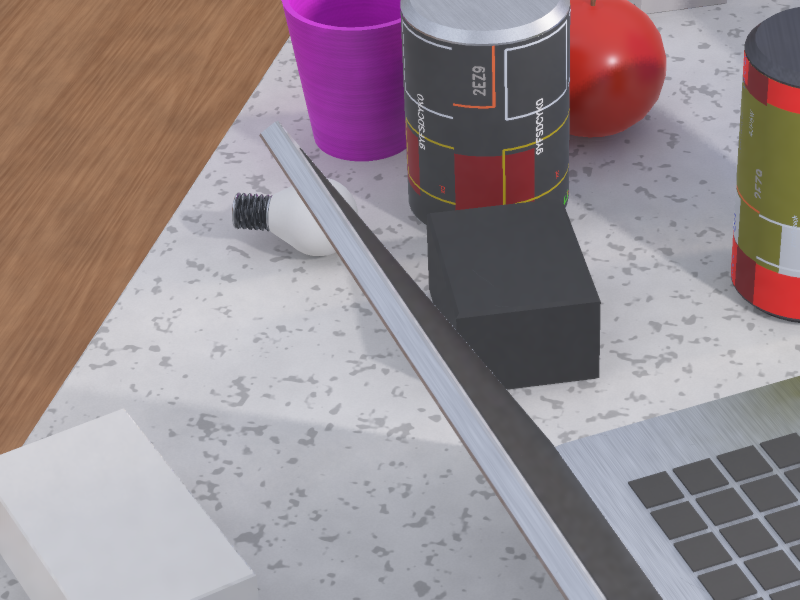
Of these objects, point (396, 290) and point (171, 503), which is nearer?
point (396, 290)

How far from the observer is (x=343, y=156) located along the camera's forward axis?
1074mm

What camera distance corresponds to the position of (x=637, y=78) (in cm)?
104.7

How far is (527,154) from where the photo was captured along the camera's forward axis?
985 millimetres

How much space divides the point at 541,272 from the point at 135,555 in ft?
0.727

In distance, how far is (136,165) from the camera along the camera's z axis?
2.336 meters

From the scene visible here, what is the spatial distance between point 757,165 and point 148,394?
0.269 metres

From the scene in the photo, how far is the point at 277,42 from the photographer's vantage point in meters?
2.533

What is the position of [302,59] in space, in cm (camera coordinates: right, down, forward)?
(-4.6, -11.2, 104.8)

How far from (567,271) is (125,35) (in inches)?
67.17

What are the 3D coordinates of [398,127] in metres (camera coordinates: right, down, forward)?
(-0.001, -0.082, 1.067)

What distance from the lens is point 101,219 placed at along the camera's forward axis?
2.256m

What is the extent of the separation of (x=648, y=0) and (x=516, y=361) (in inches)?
12.77

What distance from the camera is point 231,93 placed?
2446mm

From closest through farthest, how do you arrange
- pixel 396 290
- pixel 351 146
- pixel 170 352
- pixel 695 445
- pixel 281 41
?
1. pixel 396 290
2. pixel 695 445
3. pixel 170 352
4. pixel 351 146
5. pixel 281 41

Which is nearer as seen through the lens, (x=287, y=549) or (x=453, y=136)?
(x=287, y=549)

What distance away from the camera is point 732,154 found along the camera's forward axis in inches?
42.01
